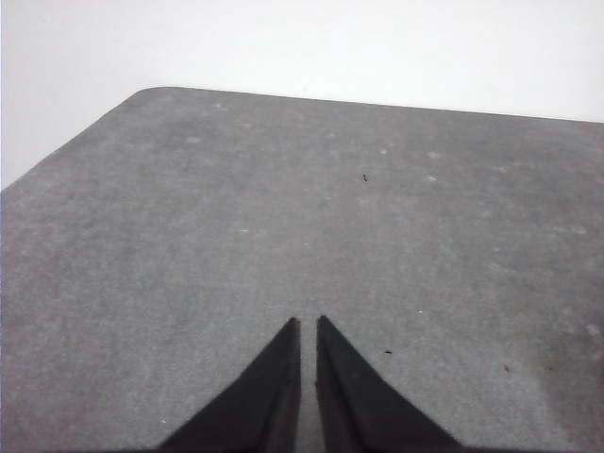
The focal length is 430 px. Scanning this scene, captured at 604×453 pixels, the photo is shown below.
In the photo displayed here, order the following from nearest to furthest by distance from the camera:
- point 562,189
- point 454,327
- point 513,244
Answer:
point 454,327
point 513,244
point 562,189

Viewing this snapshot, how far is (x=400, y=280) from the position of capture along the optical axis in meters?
0.330

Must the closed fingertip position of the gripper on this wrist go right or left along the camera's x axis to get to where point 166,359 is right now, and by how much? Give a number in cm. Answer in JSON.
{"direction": "left", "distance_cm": 8.5}

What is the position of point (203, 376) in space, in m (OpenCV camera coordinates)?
(-0.060, 0.085, 0.245)

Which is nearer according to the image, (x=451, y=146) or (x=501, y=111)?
(x=451, y=146)

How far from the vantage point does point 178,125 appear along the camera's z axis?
57.2cm

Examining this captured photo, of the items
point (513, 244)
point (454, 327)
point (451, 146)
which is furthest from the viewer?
point (451, 146)

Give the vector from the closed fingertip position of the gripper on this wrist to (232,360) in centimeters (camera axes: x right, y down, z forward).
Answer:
(-4.7, 5.0, 13.2)

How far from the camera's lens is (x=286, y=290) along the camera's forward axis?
31.2 cm

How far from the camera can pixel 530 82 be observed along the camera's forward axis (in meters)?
0.690

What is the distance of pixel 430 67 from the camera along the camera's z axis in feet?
2.235

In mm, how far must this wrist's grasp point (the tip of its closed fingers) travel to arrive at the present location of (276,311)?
173

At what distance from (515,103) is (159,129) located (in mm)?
559

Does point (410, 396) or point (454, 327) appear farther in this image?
point (454, 327)

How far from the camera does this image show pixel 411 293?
0.318 metres

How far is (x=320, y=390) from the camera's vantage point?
4.44 inches

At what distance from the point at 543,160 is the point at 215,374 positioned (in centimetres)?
49.9

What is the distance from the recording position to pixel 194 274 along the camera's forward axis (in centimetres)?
31.9

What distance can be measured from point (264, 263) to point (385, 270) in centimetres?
9.6

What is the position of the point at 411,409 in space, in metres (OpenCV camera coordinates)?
(0.018, 0.033, 0.077)

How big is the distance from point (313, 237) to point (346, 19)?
1.401ft

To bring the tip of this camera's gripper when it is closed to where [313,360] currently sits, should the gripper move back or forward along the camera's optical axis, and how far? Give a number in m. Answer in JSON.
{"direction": "forward", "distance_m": 0.136}

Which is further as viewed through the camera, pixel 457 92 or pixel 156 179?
pixel 457 92

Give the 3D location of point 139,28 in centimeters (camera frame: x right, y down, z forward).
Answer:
(-26.0, -30.3, 65.9)

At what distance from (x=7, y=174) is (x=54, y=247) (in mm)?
587

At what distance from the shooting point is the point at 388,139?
0.583m

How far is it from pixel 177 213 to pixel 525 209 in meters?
0.344
